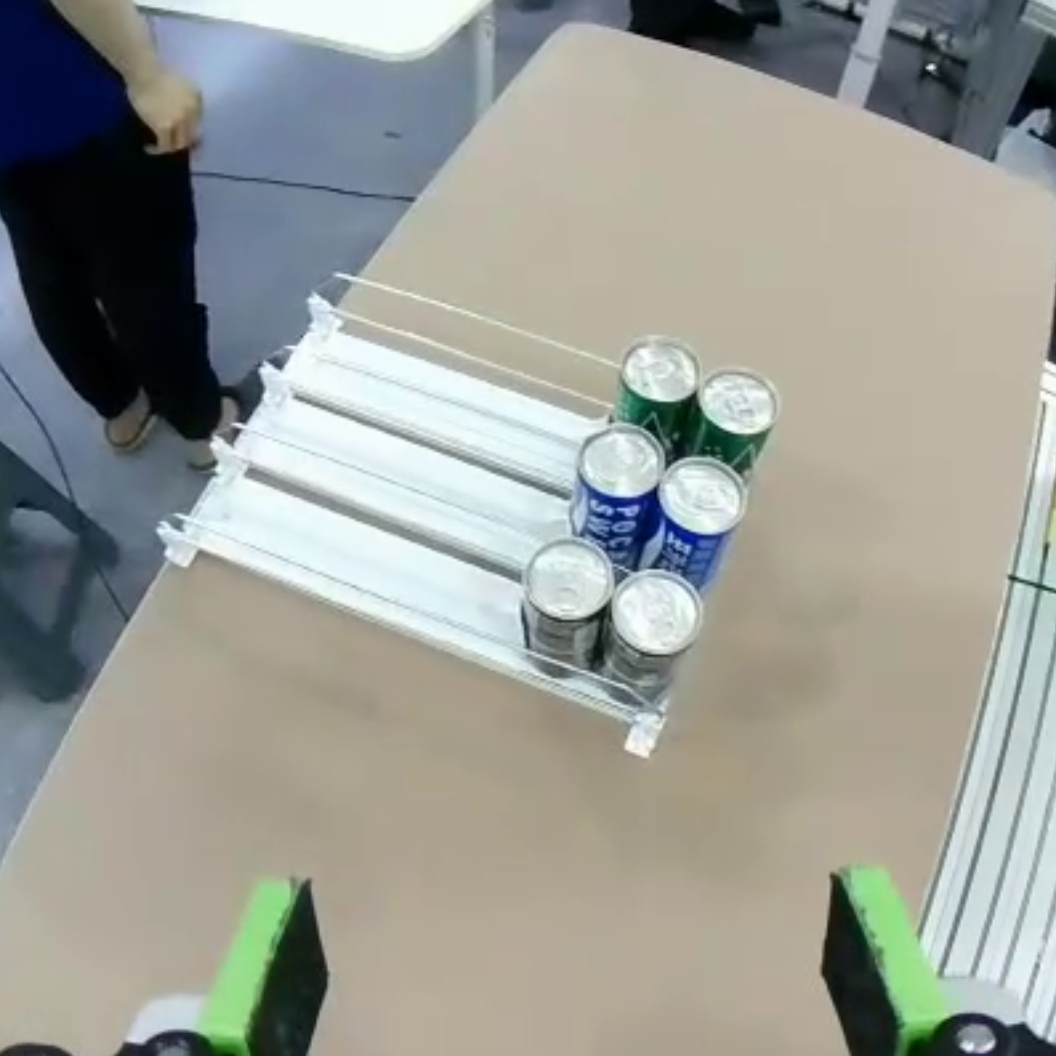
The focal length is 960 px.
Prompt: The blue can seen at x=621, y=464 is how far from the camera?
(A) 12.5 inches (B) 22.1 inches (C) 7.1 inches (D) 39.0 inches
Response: B

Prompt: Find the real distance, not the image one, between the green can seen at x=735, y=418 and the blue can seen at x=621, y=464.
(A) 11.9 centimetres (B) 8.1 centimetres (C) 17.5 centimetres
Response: B

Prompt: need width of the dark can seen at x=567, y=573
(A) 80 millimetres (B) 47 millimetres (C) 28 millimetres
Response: B

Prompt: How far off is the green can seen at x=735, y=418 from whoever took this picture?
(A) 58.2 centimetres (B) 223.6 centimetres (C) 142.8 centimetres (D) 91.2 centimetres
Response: A

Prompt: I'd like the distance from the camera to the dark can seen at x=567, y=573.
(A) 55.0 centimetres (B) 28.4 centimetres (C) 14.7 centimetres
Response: A

